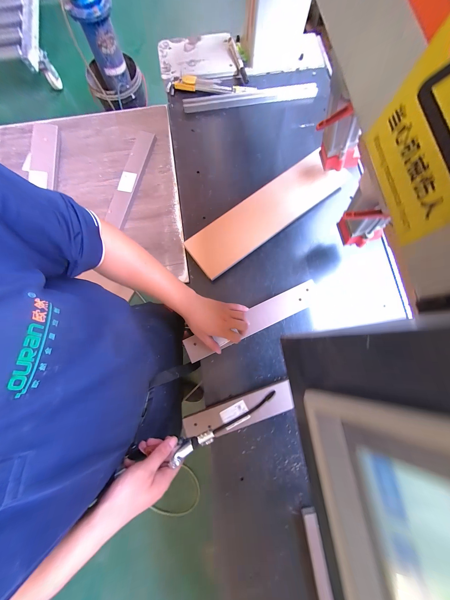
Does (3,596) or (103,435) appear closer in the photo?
(3,596)

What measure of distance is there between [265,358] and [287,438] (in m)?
0.183

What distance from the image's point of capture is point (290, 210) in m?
0.514

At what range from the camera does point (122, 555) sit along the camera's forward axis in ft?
3.859

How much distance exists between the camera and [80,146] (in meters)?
0.591

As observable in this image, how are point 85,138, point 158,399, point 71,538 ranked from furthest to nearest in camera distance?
point 85,138
point 158,399
point 71,538

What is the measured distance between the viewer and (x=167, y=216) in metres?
0.546

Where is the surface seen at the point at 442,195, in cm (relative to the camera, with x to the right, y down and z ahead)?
(19.5, -9.3, 17.3)

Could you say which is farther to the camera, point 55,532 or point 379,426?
point 55,532

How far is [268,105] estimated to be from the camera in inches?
24.56

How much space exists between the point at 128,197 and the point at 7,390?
563 mm

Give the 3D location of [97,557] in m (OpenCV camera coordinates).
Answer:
(-0.779, 1.577, 1.182)

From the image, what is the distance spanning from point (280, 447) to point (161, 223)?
63.9 centimetres

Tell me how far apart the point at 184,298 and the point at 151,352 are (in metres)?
0.123

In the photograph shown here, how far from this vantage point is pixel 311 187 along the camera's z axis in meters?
0.532

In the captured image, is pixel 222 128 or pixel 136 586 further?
pixel 136 586

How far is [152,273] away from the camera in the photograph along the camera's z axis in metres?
0.352

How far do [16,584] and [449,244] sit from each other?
2.800 ft

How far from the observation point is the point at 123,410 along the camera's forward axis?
0.278m

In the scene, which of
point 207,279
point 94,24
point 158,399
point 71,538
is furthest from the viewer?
point 94,24

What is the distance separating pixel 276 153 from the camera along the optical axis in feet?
1.846

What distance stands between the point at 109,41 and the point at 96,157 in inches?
41.44

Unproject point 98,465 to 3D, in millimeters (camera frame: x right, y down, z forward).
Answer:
(-155, 204, 237)
